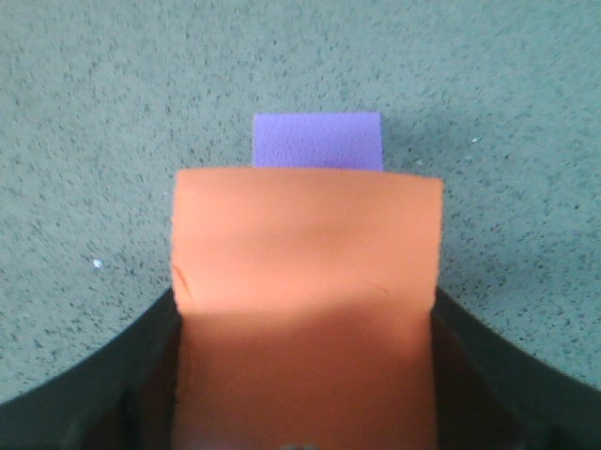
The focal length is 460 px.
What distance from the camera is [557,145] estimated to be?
0.882 feet

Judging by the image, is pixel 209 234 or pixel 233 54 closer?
pixel 209 234

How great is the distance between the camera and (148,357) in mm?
81

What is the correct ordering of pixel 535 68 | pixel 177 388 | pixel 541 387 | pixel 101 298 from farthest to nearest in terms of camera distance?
pixel 535 68 > pixel 101 298 > pixel 177 388 > pixel 541 387

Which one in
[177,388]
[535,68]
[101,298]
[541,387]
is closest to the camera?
[541,387]

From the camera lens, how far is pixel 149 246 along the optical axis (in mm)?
266

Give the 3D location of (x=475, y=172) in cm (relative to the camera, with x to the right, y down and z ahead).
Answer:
(10.1, -1.8, 26.7)

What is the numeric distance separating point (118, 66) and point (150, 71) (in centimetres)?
2.1

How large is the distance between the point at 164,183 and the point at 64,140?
71mm

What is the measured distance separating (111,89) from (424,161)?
0.654 ft

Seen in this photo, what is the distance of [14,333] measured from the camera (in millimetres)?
257

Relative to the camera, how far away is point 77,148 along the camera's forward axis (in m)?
0.283

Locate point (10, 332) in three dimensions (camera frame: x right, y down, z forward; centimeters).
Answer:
(-16.1, 7.1, 25.7)

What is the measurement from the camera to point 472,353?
0.269 feet

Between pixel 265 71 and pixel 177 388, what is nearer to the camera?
pixel 177 388

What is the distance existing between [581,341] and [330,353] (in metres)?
0.205

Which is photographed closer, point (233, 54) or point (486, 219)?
point (486, 219)

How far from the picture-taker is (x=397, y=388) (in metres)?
0.097

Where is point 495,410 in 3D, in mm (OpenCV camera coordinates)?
(30, 32, 71)

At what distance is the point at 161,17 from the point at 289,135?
0.507 feet

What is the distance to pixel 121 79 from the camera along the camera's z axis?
294mm

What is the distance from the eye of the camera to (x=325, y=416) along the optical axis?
0.096 metres

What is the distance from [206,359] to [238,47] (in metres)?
0.241
